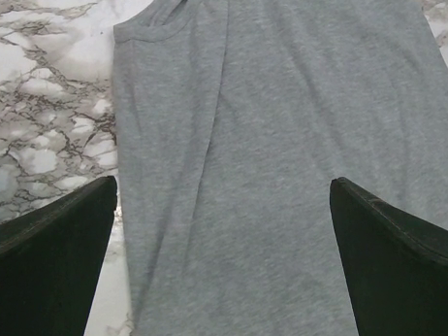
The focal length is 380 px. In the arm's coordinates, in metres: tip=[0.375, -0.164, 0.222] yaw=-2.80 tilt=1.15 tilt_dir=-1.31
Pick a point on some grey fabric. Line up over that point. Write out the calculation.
Grey fabric: pixel (281, 71)
Where the gripper would land: (189, 219)
Gap right in the image ≈ 0.088 m
Gap up in the image ≈ 0.149 m
Image right, in the arm's axes = (cos(yaw), sin(yaw)) = (cos(-2.80), sin(-2.80)) = (-0.942, -0.335)
Image up, in the arm's axes = (-sin(yaw), cos(yaw)) = (0.335, -0.942)
Move = gap right × image right + gap up × image up = 0.088 × (-0.942, -0.335) + 0.149 × (0.335, -0.942) = (-0.033, -0.170) m
Target = tip + move = (0.375, -0.164) + (-0.033, -0.170) = (0.342, -0.334) m
Distance to move = √((-0.033)² + (-0.170)²) = 0.173 m
Already lined up (within 0.02 m)? 0.173 ≥ 0.02, so no
